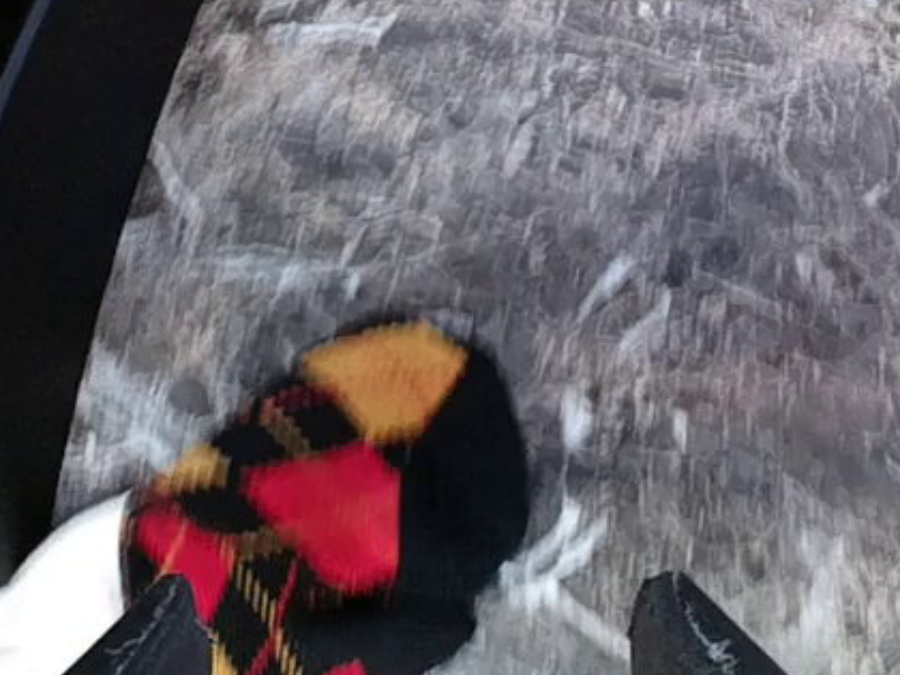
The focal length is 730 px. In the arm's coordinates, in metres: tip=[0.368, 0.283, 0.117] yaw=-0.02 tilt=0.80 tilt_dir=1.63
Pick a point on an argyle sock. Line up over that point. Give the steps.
Argyle sock: at (341, 521)
Spot straight below the gripper: (451, 566)
Offset right in the image ≈ -0.025 m
Offset up in the image ≈ 0.012 m
Image right, in the arm's axes = (cos(yaw), sin(yaw)) = (cos(-0.02), sin(-0.02)) = (1.000, -0.020)
Image up, in the arm's axes = (-sin(yaw), cos(yaw)) = (0.020, 1.000)
Move = offset right × image right + offset up × image up = -0.025 × (1.000, -0.020) + 0.012 × (0.020, 1.000) = (-0.025, 0.013) m
Goal = tip + move = (0.368, 0.283) + (-0.025, 0.013) = (0.343, 0.296) m
Distance to move = √((-0.025)² + 0.013²) = 0.028 m
Lined up already (within 0.02 m)? 0.028 ≥ 0.02, so no
